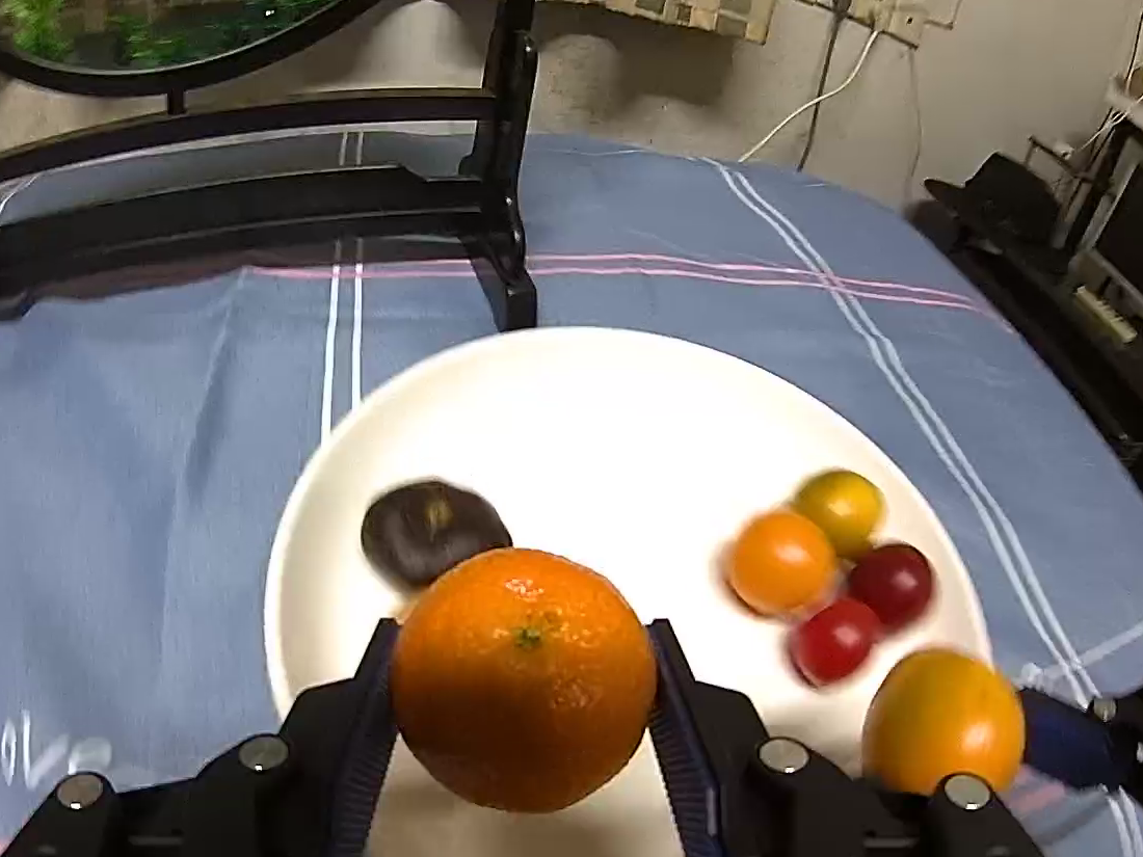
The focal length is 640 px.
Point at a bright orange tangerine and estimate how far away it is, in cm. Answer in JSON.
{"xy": [522, 679], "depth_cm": 9.0}
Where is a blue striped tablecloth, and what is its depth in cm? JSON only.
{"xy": [54, 487], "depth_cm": 21.5}
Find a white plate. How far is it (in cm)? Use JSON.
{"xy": [626, 394], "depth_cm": 27.2}
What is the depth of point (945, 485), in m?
0.277
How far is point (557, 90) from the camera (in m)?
0.867
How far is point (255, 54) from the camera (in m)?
0.236
